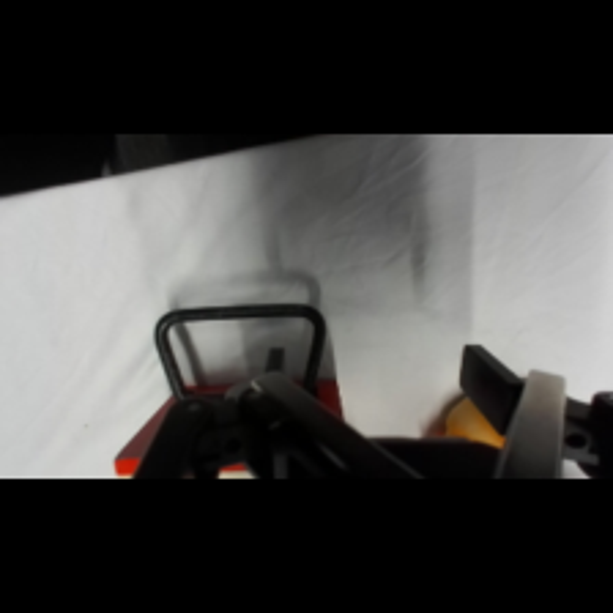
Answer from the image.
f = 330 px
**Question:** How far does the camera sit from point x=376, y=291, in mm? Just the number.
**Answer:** 227

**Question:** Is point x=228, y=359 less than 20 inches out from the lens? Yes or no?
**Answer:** Yes.

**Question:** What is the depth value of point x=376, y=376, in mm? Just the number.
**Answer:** 245

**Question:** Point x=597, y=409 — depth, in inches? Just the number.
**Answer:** 4.0

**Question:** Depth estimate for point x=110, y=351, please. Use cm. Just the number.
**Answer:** 23.9

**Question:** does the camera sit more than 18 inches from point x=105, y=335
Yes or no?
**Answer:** No.

